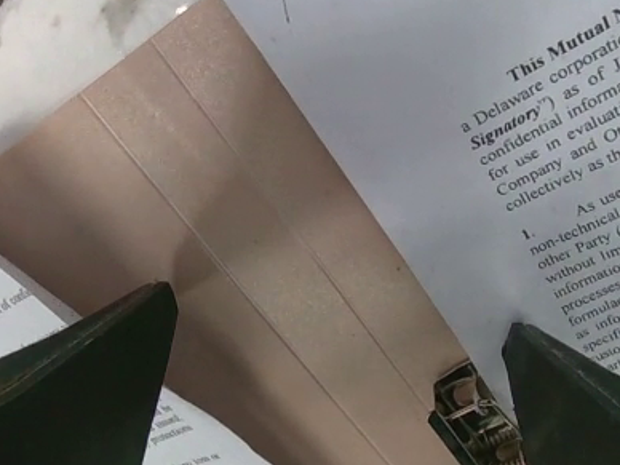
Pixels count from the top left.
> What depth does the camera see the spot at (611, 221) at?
Close to 13.1 centimetres.
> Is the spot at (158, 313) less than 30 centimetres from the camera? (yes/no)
yes
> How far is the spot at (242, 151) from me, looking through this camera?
The depth is 14.1 centimetres.
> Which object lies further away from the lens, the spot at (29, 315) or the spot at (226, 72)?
The spot at (29, 315), by depth.
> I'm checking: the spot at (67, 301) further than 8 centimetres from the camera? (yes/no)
yes
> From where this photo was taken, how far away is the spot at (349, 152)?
The depth is 13.6 centimetres.
